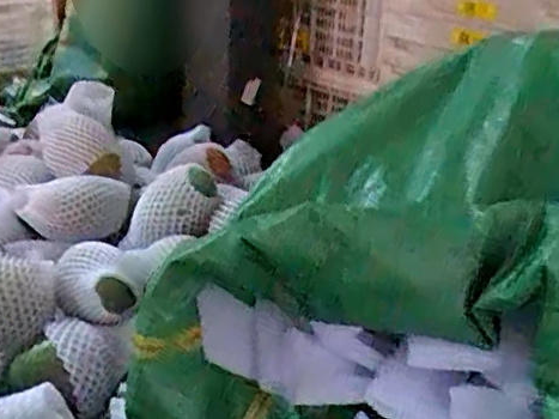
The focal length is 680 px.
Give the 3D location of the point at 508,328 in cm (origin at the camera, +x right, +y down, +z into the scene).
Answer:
(21.6, 11.3, 63.9)

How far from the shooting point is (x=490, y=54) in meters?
0.55

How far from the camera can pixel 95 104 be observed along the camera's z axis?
126.5 centimetres

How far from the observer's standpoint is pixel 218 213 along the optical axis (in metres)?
0.97

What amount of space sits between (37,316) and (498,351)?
583 mm

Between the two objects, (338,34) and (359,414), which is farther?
(338,34)

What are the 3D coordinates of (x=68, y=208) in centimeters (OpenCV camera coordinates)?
(-33.1, -0.1, 106.2)

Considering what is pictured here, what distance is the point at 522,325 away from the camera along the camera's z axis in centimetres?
62.9

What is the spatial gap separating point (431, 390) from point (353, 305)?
0.12m

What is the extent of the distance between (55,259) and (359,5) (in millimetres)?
785

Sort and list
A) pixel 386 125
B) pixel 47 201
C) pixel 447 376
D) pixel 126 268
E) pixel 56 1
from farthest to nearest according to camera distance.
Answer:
1. pixel 56 1
2. pixel 47 201
3. pixel 126 268
4. pixel 386 125
5. pixel 447 376

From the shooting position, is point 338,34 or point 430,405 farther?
point 338,34

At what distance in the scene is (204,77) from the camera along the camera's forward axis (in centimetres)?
149.3

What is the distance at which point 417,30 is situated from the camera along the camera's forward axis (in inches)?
46.08

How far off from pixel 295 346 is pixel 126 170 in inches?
23.08

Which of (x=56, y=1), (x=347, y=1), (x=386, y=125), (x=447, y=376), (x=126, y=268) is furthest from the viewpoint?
(x=56, y=1)

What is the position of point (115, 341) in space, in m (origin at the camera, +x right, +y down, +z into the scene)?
(-0.214, 0.172, 0.881)

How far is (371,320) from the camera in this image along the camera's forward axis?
0.71 metres

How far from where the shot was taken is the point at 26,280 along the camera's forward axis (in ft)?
3.01

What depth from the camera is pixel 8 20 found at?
7.829 ft

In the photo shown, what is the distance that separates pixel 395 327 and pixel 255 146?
2.734 ft

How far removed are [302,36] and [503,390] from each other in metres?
1.02

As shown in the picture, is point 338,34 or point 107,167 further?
point 338,34
